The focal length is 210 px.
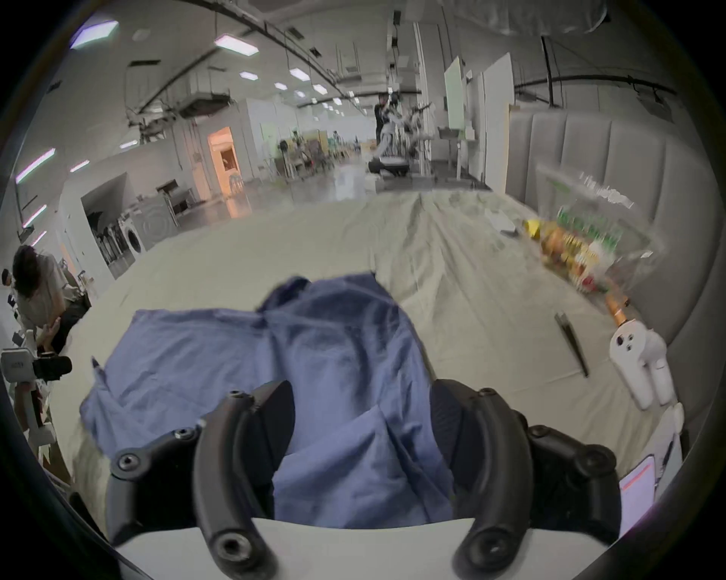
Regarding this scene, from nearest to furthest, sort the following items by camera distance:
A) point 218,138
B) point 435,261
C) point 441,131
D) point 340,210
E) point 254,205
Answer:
point 435,261
point 340,210
point 441,131
point 254,205
point 218,138

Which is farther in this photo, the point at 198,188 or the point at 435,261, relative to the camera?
the point at 198,188

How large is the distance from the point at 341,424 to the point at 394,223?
46.2 cm

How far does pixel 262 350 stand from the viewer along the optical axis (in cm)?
25.4

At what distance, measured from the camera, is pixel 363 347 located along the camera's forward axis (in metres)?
0.240

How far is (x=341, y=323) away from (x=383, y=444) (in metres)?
0.150

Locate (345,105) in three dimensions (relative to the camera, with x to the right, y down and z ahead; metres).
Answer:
(-0.545, -5.486, 4.803)

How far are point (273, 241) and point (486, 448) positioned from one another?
0.581 meters

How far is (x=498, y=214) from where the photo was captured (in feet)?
1.675

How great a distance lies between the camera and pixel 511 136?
52.2 centimetres

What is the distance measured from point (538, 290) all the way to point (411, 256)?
0.236m

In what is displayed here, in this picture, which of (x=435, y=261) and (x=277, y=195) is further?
(x=277, y=195)

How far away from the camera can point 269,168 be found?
5488mm

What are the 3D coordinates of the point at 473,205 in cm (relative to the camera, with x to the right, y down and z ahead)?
(34.5, -26.4, 58.4)

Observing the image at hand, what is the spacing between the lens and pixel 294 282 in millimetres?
294

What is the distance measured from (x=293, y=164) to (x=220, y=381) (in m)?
6.317

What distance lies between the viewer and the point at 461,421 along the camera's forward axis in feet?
0.238

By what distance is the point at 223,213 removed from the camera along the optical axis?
3.570 metres

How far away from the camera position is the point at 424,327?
26.0 centimetres

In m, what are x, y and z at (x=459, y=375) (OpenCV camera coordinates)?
(0.102, 0.092, 0.202)

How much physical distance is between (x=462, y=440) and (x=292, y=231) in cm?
59.3

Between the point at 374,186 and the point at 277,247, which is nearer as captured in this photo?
the point at 277,247

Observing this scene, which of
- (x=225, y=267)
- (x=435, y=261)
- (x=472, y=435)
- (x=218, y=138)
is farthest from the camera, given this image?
(x=218, y=138)
